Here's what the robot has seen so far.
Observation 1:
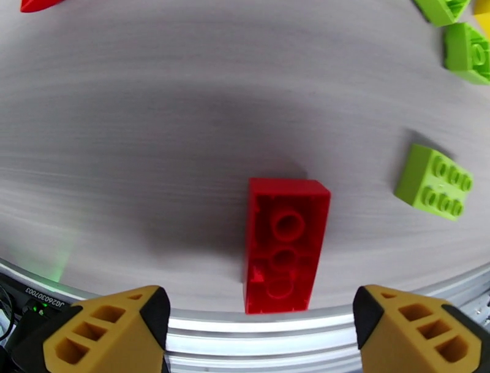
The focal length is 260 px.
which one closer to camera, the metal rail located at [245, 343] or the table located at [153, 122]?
The table.
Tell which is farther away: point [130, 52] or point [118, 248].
Point [118, 248].
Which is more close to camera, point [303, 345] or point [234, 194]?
Point [234, 194].
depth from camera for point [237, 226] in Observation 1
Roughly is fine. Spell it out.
Twelve centimetres.
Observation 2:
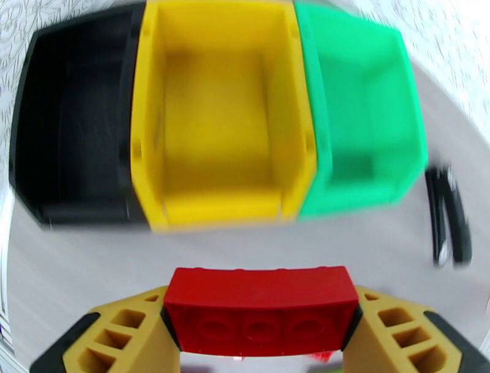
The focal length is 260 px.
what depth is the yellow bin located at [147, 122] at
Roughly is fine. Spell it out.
Sixteen centimetres.
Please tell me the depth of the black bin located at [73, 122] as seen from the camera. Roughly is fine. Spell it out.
Twenty-one centimetres.
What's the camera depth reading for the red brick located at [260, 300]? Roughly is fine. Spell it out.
Seven centimetres.
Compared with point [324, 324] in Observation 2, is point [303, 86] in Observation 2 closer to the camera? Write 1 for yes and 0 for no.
0
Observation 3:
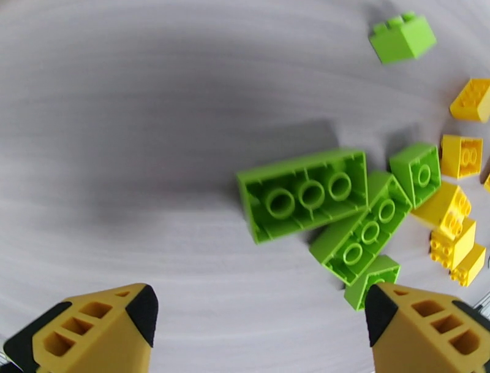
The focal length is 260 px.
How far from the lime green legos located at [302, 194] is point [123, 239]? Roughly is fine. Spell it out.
Ten centimetres.
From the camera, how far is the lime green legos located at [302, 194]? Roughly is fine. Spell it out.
Thirteen centimetres.
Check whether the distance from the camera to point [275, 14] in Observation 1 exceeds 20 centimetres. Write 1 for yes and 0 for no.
0
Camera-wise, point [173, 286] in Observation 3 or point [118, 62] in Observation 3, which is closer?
Point [118, 62] in Observation 3.
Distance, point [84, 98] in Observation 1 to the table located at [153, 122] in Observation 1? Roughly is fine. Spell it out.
Four centimetres.
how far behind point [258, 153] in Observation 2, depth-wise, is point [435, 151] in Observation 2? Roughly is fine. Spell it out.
Six centimetres.
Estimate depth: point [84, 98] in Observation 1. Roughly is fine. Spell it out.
Nine centimetres.
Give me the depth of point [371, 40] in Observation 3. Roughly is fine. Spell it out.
Thirteen centimetres.
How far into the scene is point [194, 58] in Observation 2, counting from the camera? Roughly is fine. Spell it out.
Twenty-three centimetres.
